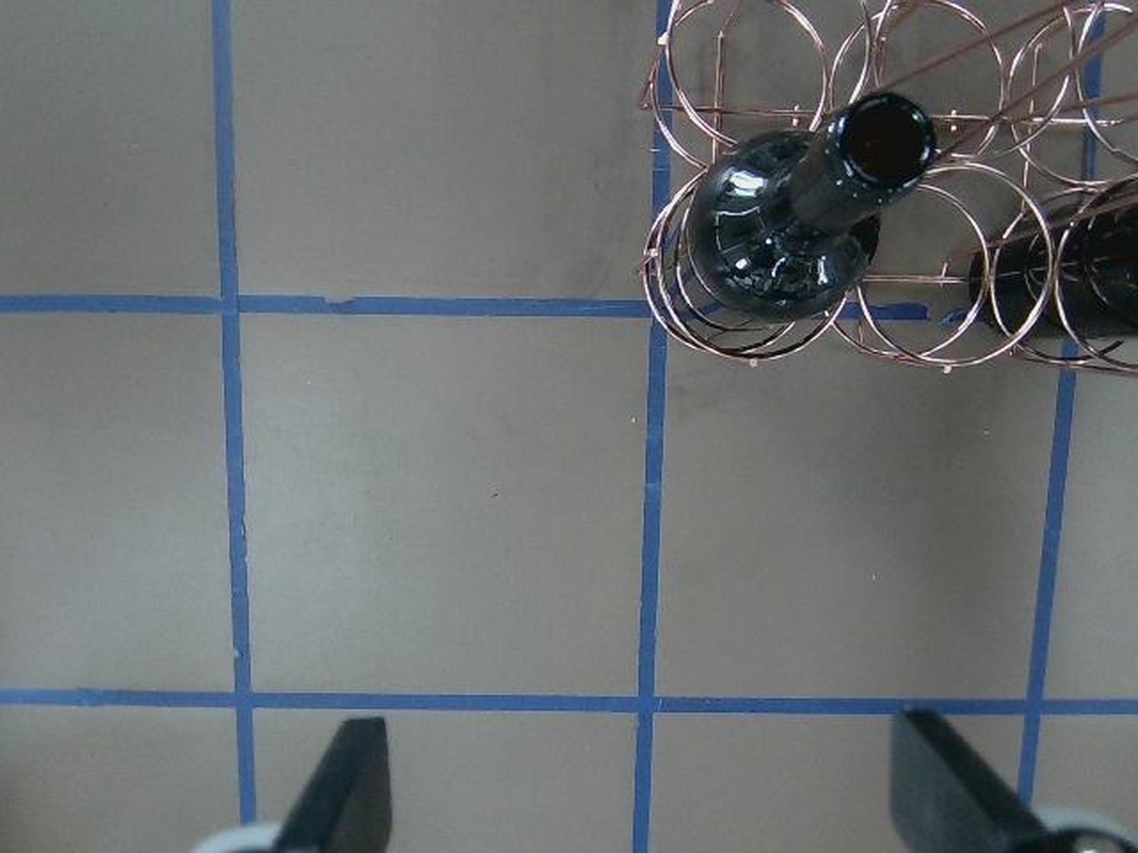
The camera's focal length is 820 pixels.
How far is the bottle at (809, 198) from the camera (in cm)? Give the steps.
Actual size ≈ 6.2 cm
Endpoints: (730, 151), (877, 238)
Size in pixels = √((877 − 730)² + (238 − 151)²) = 171 px
Distance from the camera = focal length × actual size ÷ size in pixels = 820 × 6.2 ÷ 171 = 29.7 cm
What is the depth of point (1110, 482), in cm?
48.2
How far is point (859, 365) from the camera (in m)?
0.472
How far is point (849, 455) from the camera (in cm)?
47.9
